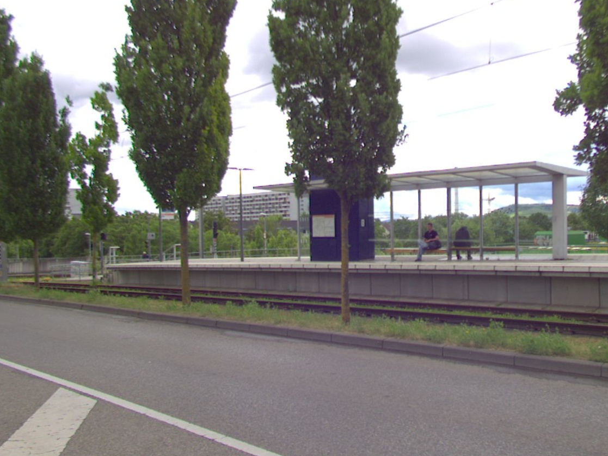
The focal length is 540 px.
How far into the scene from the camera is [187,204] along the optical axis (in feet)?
45.5

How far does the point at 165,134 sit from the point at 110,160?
5571 mm

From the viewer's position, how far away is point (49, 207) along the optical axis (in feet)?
71.8

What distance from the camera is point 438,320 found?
477 inches

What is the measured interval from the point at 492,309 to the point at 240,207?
1433 cm

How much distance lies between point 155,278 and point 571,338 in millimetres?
21798

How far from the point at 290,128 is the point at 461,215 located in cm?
908

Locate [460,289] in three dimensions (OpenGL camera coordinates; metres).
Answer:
(4.43, -1.69, -14.95)

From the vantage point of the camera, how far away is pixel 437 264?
53.7 ft

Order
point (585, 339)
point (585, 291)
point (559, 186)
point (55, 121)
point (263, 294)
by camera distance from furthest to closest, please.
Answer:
point (55, 121)
point (263, 294)
point (559, 186)
point (585, 291)
point (585, 339)

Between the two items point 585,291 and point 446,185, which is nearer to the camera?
point 585,291

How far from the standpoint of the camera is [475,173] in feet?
48.7

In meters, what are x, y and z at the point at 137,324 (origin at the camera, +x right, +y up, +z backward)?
(-3.53, -2.03, -12.27)

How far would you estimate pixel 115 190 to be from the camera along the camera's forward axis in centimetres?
1864

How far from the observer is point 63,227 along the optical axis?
2265 cm

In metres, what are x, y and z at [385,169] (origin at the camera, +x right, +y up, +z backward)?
(1.54, 1.06, -10.09)

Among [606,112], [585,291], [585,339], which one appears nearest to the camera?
[606,112]

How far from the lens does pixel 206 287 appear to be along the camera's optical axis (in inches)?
956

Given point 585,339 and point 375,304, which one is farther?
point 375,304

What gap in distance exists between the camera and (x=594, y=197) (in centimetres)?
2518

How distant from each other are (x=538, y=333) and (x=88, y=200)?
45.9 ft

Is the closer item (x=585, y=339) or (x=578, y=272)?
(x=585, y=339)

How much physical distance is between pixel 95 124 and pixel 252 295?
7.73 meters
